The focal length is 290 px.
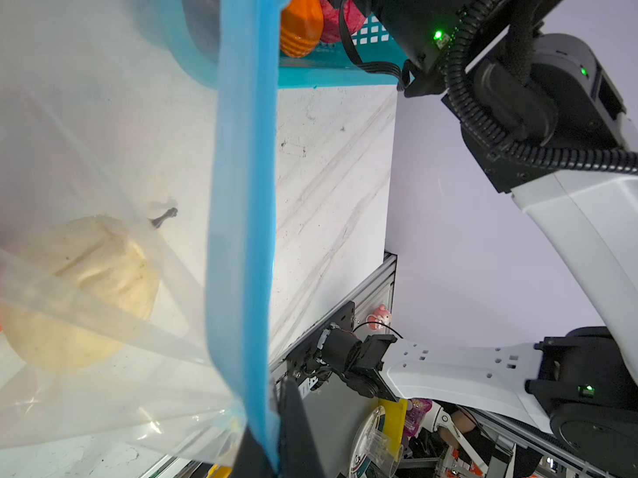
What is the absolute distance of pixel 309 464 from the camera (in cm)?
6.4

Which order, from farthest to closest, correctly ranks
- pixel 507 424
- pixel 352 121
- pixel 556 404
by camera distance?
pixel 352 121
pixel 507 424
pixel 556 404

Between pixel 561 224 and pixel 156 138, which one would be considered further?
pixel 156 138

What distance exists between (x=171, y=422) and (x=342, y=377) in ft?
0.94

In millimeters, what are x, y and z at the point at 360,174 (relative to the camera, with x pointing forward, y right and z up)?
(539, 69, 109)

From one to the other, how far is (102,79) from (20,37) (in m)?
0.05

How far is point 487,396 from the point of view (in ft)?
1.06

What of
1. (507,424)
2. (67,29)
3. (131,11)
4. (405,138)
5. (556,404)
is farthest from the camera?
(405,138)

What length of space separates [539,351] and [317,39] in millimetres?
363

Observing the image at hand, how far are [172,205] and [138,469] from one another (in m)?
0.27

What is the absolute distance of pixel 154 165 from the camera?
0.24m

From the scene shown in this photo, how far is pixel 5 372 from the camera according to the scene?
0.18 meters

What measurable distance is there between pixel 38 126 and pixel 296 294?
35.9 cm

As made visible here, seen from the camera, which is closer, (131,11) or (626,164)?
(626,164)

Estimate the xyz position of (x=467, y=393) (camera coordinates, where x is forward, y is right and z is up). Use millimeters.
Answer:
(343, 155, -154)

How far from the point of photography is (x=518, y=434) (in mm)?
326

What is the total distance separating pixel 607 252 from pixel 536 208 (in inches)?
1.75

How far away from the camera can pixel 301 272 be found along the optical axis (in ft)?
1.51

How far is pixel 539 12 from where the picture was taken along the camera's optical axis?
16.1 cm

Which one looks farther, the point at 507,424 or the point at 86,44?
the point at 507,424

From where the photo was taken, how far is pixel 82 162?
196 mm

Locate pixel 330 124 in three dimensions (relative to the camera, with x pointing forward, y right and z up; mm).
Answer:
(433, 13, 157)

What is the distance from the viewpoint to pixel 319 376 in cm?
56.3
